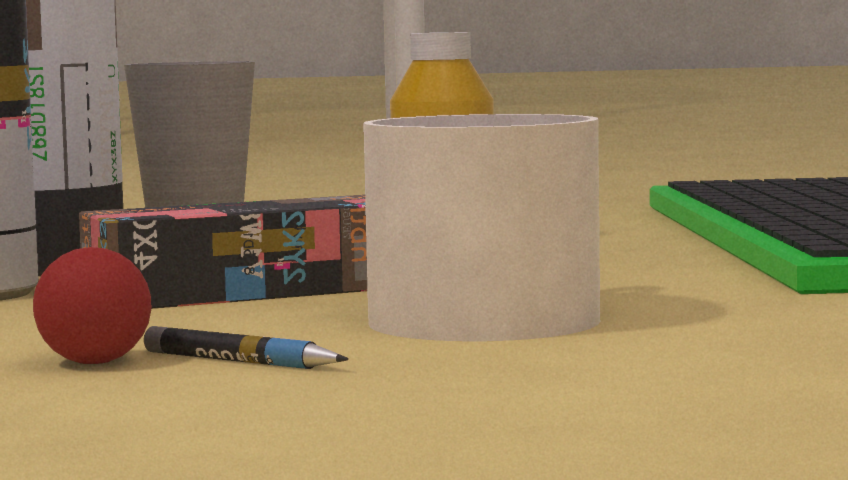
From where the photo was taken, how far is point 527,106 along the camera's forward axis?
8.054 feet

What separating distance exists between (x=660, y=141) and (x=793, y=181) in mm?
629

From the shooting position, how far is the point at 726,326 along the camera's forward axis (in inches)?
27.31

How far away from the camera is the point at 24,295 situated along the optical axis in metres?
0.810

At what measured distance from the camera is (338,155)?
162.5 cm

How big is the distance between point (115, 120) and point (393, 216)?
25.7 centimetres

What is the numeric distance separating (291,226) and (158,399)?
215mm

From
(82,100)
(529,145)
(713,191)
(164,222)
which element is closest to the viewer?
(529,145)

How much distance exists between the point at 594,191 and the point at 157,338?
169mm

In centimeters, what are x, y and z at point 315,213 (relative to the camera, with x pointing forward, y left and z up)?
(78.9, 4.5, 1.1)

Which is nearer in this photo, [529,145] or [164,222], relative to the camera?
[529,145]

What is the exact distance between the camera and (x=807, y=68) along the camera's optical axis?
3868 mm

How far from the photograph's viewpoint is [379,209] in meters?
0.689

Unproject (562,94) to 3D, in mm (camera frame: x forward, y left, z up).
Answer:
(2814, -207, 218)

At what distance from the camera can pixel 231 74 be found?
967 mm

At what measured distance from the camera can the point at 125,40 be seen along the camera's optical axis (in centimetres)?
395.0

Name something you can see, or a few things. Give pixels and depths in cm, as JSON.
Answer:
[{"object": "mug", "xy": [482, 226], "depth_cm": 66.8}, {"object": "cup", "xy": [191, 130], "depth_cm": 96.4}]

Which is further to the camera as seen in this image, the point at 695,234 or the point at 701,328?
the point at 695,234
